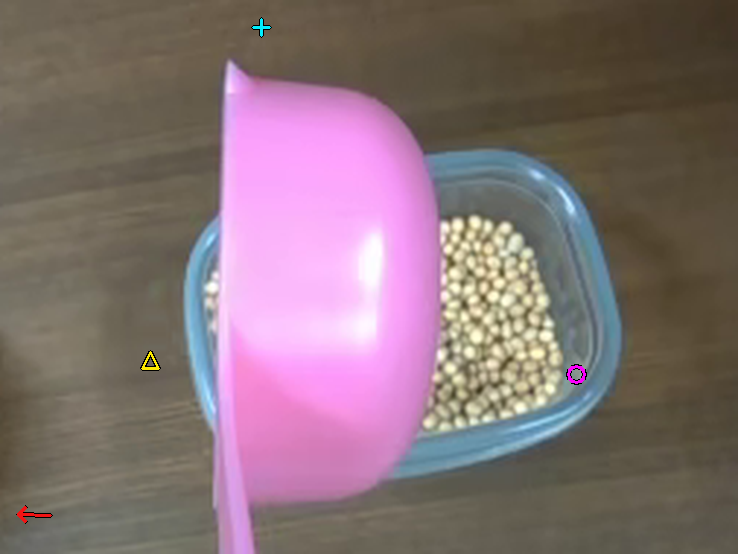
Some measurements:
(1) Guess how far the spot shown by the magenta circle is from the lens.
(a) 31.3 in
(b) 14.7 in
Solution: (b) 14.7 in
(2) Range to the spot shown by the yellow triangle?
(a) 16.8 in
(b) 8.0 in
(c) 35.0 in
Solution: (a) 16.8 in
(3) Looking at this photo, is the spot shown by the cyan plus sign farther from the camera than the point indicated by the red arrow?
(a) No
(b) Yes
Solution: (b) Yes
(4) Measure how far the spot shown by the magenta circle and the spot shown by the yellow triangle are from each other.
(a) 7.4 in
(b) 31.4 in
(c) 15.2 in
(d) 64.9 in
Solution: (a) 7.4 in
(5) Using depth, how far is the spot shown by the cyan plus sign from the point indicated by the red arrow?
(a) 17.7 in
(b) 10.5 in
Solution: (b) 10.5 in
